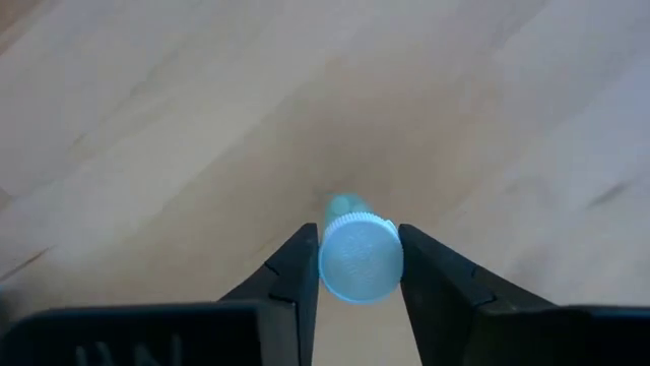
- distance camera to the surface at (138, 227): 16.1 cm.
- distance camera to the pale blue bottle at pixel (360, 257): 9.6 cm.
- distance camera to the surface at (481, 257): 17.3 cm.
